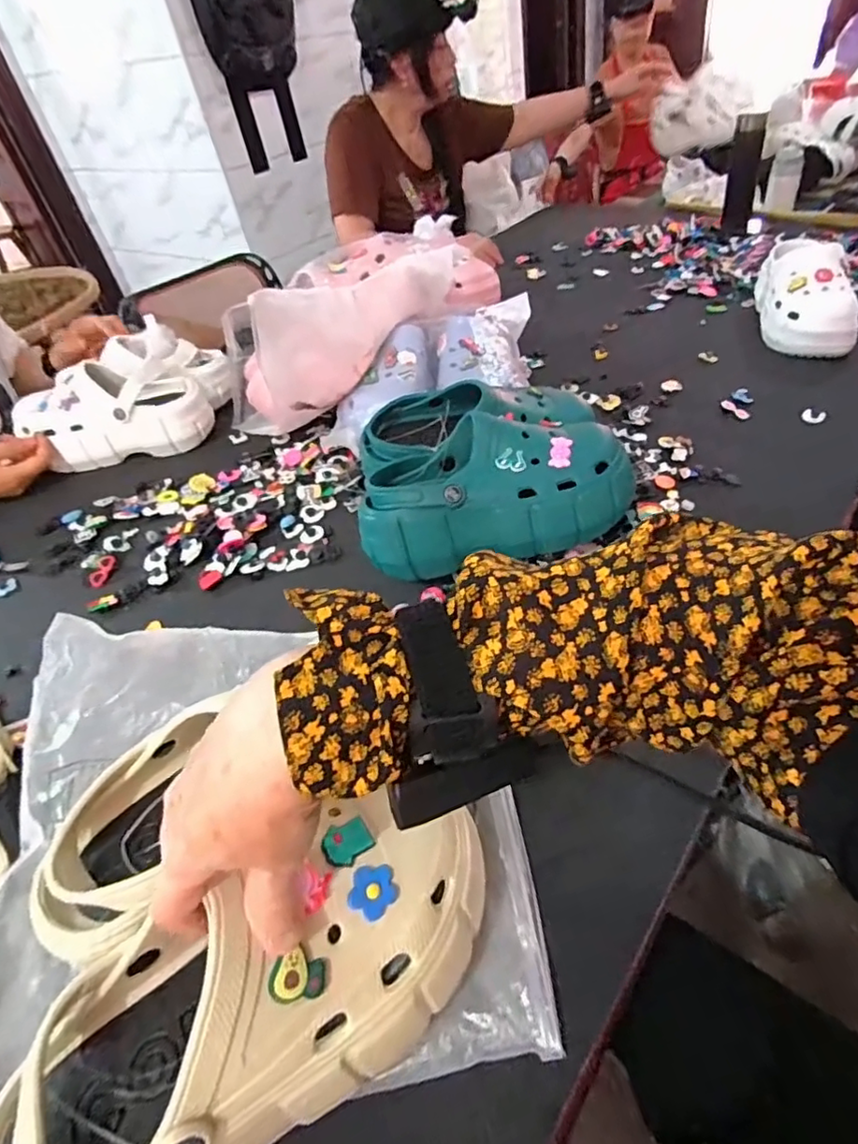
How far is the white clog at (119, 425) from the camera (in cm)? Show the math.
Endpoints: (14, 430), (206, 395)
Physical size ≈ 26.7 cm
Size in pixels = √((206 − 14)² + (430 − 395)²) = 195 px
Focal length ≈ 580 px
Distance = focal length × physical size ÷ size in pixels = 580 × 26.7 ÷ 195 = 79.4 cm
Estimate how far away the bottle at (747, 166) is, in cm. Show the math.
Endpoints: (752, 113), (734, 236)
Physical size ≈ 29.1 cm
Size in pixels = √((752 − 734)² + (236 − 113)²) = 124 px
Distance = focal length × physical size ÷ size in pixels = 580 × 29.1 ÷ 124 = 136.1 cm
